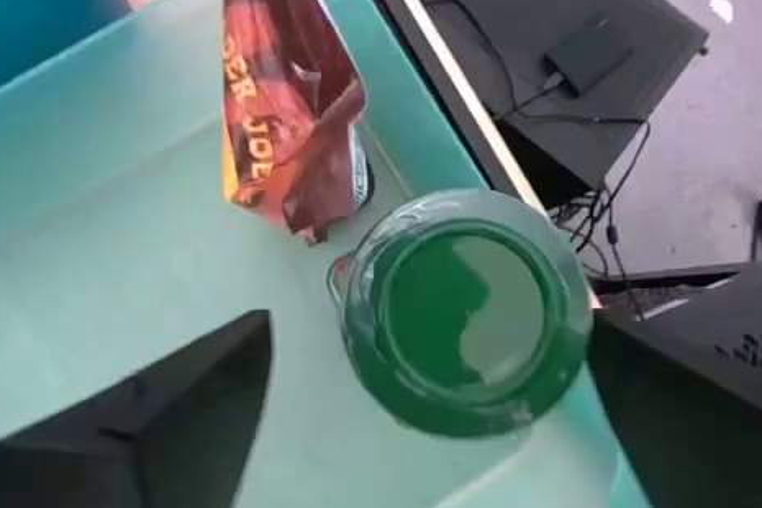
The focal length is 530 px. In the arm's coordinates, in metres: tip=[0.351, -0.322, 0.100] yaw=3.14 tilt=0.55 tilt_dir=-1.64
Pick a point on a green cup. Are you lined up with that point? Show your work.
Green cup: pixel (471, 331)
Going straight down, the gripper lands at: (428, 331)
Offset right in the picture ≈ 0.005 m
Offset up in the picture ≈ -0.001 m
Picture right, in the arm's axes = (cos(yaw), sin(yaw)) = (cos(3.14), sin(3.14)) = (-1.000, 0.002)
Picture up, in the arm's axes = (-sin(yaw), cos(yaw)) = (-0.002, -1.000)
Move = offset right × picture right + offset up × picture up = 0.005 × (-1.000, 0.002) + (-0.001) × (-0.002, -1.000) = (-0.005, 0.001) m
New position = tip + move = (0.351, -0.322) + (-0.005, 0.001) = (0.346, -0.321) m
Distance to move = √((-0.005)² + 0.001²) = 0.005 m
Lined up (within 0.02 m)? 0.005 < 0.02, so yes
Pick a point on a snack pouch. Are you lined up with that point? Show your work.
Snack pouch: pixel (279, 97)
Going straight down, the gripper lands at: (428, 331)
Offset right in the picture ≈ -0.028 m
Offset up in the picture ≈ 0.037 m
Picture right, in the arm's axes = (cos(yaw), sin(yaw)) = (cos(3.14), sin(3.14)) = (-1.000, 0.002)
Picture up, in the arm's axes = (-sin(yaw), cos(yaw)) = (-0.002, -1.000)
Move = offset right × picture right + offset up × picture up = -0.028 × (-1.000, 0.002) + 0.037 × (-0.002, -1.000) = (0.028, -0.037) m
New position = tip + move = (0.351, -0.322) + (0.028, -0.037) = (0.379, -0.359) m
Distance to move = √(0.028² + (-0.037)²) = 0.046 m
Lined up (within 0.02 m)? 0.046 ≥ 0.02, so no
